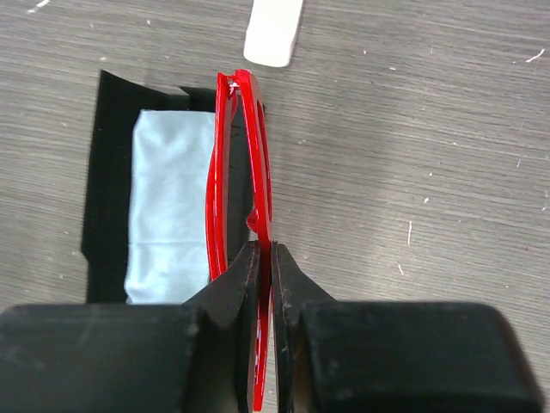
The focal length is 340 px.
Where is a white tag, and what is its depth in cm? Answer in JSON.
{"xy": [271, 30], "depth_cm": 20.5}
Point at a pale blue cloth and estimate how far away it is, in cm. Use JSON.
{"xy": [173, 144], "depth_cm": 22.7}
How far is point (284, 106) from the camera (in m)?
0.23
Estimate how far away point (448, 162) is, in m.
0.22
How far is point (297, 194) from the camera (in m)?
0.24
